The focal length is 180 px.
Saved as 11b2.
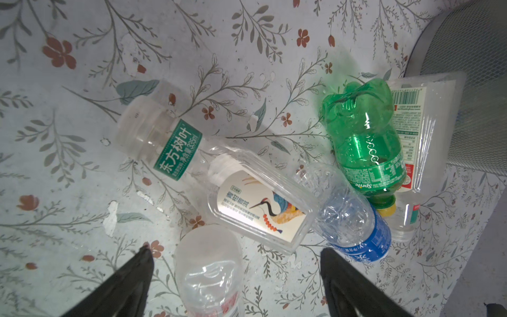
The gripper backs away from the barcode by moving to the left.
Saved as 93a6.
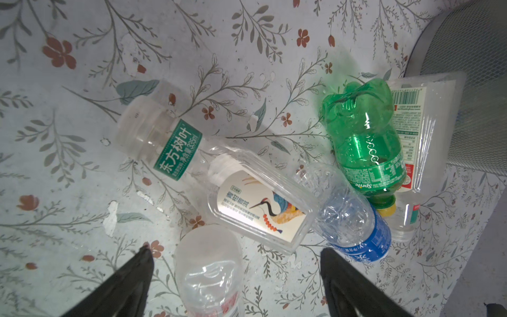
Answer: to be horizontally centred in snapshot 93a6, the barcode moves left.
